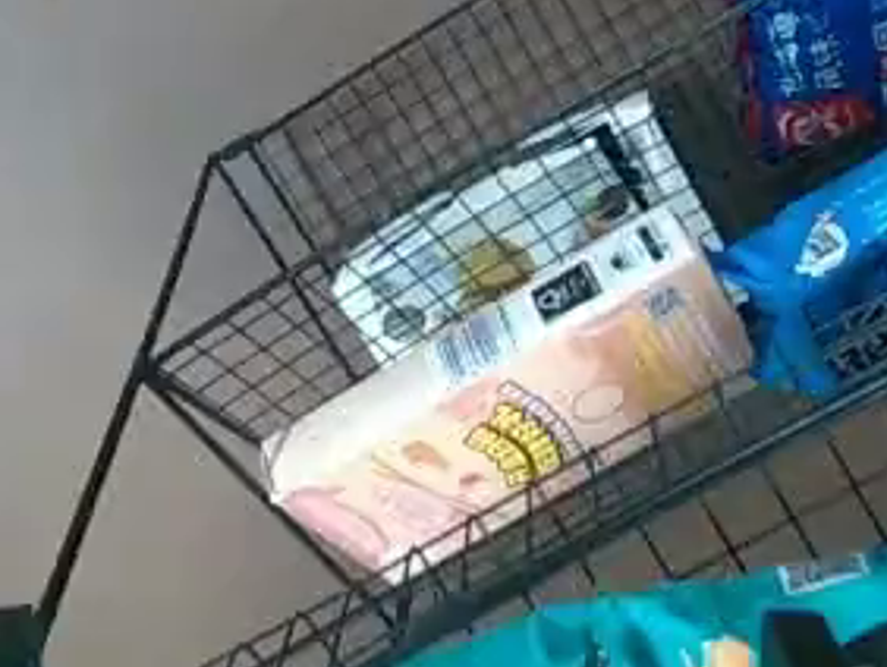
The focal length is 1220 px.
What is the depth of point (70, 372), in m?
0.603
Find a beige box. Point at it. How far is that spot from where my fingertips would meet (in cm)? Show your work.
Where the fingertips would meet: at (409, 621), depth ≈ 15.6 cm
Beige box: at (621, 331), depth ≈ 37.6 cm
Ahead = object depth - fingertip depth = 37.6 - 15.6 = 22.0 cm
Right of the fingertips ≈ 5.3 cm
Down from the fingertips ≈ -1.2 cm
Distance = √(ahead² + right² + down²) = √(22.0² + 5.3² + (-1.2)²) = 22.7 cm
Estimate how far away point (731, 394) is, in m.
0.415
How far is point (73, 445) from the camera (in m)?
0.610
